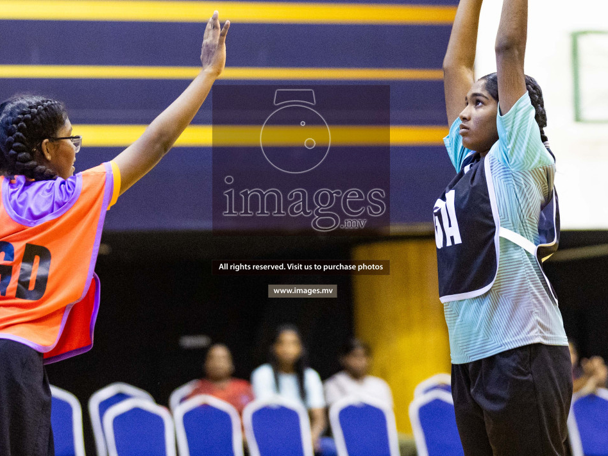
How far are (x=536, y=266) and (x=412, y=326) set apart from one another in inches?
391

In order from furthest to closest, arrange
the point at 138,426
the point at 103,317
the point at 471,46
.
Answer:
1. the point at 103,317
2. the point at 138,426
3. the point at 471,46

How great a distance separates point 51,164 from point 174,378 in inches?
628

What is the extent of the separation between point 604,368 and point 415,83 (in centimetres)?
315

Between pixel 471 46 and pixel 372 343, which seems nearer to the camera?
pixel 471 46

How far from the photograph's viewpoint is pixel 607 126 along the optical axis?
14.2m

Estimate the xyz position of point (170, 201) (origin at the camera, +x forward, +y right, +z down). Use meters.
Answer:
(13.03, -0.88, -0.17)

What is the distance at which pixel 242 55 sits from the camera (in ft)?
43.7

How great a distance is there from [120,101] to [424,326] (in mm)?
3353

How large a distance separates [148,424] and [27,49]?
2585mm

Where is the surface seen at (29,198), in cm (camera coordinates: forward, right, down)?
(522, -72, -8)

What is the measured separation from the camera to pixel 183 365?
21.5m

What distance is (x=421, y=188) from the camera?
1342cm

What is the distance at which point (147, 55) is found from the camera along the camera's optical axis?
13.3 metres

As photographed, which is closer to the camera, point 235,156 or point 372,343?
point 235,156

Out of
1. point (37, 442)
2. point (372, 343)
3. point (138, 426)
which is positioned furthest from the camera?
point (372, 343)

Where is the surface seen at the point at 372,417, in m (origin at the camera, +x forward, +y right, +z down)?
(13.36, 0.46, 1.28)

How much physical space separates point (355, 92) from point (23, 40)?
229 centimetres

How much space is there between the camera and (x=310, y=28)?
1355 cm

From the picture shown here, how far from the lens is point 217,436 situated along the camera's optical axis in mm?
12996

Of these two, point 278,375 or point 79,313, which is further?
point 278,375

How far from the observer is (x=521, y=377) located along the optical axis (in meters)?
5.05

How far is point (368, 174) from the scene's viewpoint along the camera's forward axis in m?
13.4
